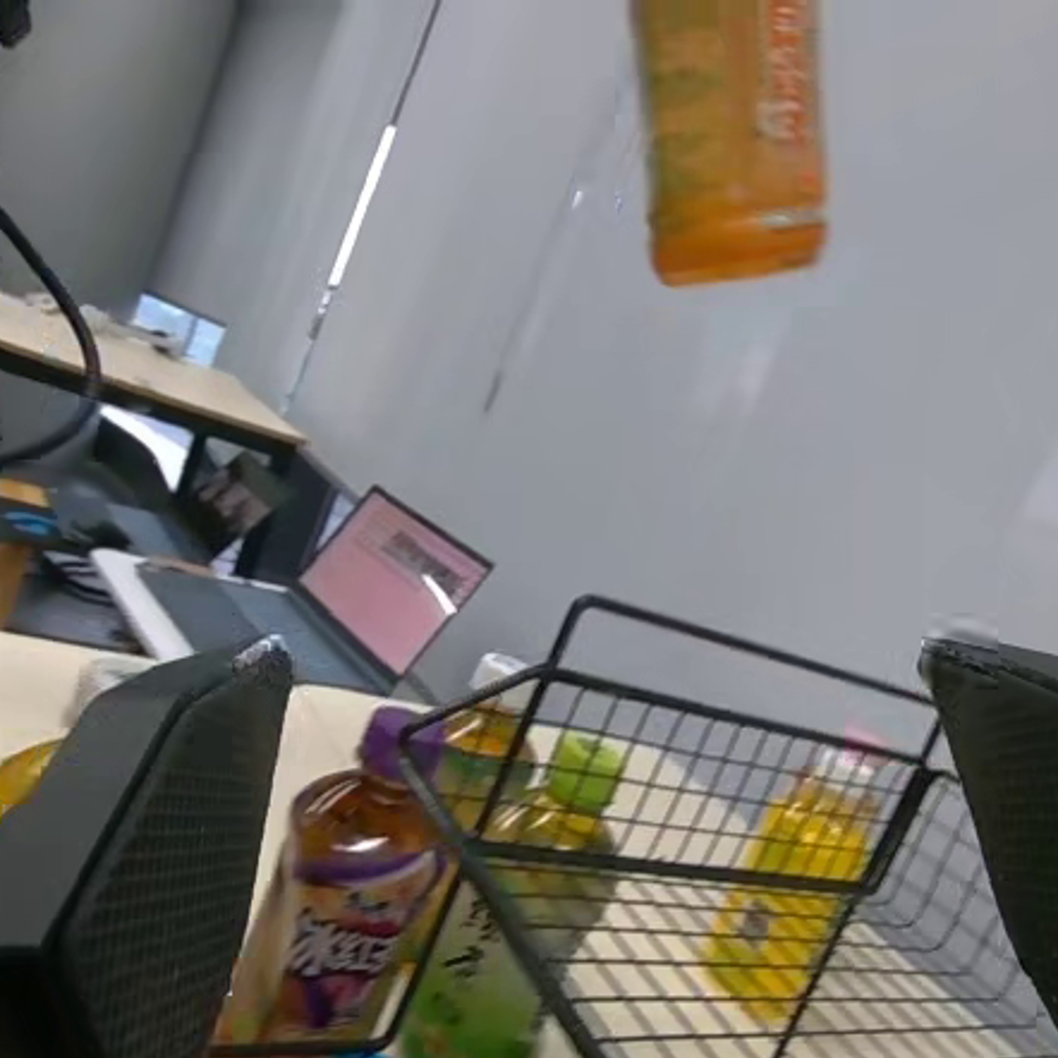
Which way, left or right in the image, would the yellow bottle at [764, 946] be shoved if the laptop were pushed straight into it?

Right.

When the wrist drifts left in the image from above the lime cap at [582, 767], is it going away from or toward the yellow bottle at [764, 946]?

Away from.

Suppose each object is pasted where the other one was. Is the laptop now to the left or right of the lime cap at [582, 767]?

Right.

